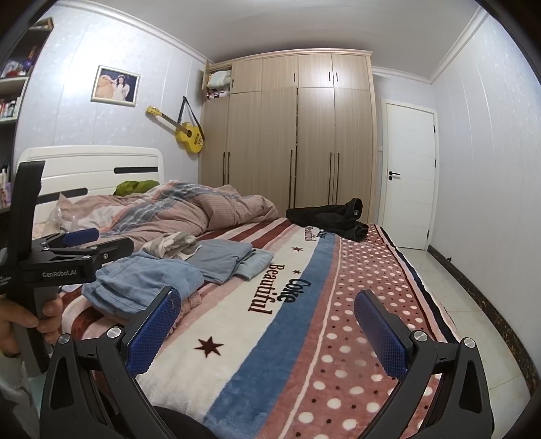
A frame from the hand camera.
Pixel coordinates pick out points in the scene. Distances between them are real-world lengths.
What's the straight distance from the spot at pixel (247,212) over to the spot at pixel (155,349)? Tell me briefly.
Estimated: 3.9 feet.
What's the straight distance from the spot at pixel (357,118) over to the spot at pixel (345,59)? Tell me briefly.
Estimated: 2.6 feet.
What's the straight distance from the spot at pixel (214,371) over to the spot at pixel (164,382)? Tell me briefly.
Estimated: 0.3 feet.
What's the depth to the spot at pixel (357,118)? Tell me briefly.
5.9 feet.
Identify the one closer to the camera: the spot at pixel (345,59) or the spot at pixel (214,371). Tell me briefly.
the spot at pixel (214,371)
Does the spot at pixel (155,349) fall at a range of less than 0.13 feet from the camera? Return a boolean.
False
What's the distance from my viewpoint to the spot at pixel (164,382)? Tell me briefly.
About 0.7 feet from the camera.
